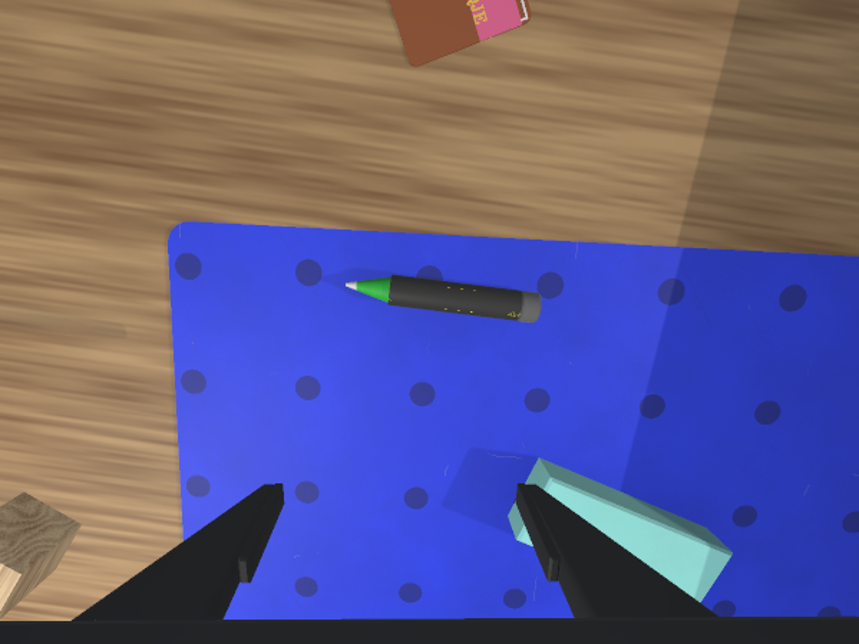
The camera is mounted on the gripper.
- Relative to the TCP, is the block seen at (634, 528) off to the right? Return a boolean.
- True
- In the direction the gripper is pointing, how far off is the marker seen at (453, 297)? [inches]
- About 3.1 in
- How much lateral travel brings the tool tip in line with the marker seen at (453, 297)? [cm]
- Right: 2.3 cm
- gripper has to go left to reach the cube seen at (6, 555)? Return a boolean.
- True
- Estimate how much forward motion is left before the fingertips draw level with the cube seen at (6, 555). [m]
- About 0.062 m
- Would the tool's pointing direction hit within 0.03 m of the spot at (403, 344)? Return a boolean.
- True
